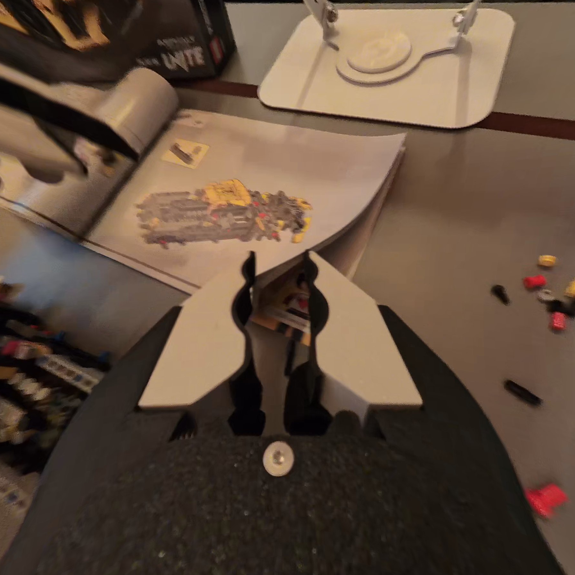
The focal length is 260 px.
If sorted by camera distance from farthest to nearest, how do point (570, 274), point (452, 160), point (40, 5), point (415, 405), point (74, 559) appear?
1. point (40, 5)
2. point (452, 160)
3. point (570, 274)
4. point (415, 405)
5. point (74, 559)

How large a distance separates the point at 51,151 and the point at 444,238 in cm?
23.6

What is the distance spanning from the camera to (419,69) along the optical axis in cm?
24.8

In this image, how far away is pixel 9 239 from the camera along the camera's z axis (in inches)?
10.68

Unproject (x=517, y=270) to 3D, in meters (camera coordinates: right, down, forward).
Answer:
(0.154, -0.012, 0.176)

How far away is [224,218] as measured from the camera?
0.23 metres

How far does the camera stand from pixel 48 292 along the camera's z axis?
0.24 m

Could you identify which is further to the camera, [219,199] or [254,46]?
[254,46]

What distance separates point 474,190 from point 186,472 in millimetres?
249

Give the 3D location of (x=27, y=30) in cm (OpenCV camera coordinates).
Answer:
(-32.1, -31.7, 30.2)

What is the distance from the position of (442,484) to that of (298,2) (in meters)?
1.98

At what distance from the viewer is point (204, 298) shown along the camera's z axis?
0.319ft

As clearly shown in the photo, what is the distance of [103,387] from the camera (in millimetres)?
67

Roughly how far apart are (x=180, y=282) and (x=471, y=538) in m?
0.22

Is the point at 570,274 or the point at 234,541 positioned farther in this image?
the point at 570,274

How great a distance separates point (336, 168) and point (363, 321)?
0.18 metres

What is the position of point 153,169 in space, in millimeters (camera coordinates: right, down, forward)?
(-141, -124, 263)

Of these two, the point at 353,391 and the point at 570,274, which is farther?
the point at 570,274

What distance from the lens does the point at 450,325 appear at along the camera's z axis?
0.565ft

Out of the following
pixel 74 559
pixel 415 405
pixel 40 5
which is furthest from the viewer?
pixel 40 5

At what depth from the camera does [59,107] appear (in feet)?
0.47

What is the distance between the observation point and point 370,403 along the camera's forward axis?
6.4 centimetres

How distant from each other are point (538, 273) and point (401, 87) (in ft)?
0.67
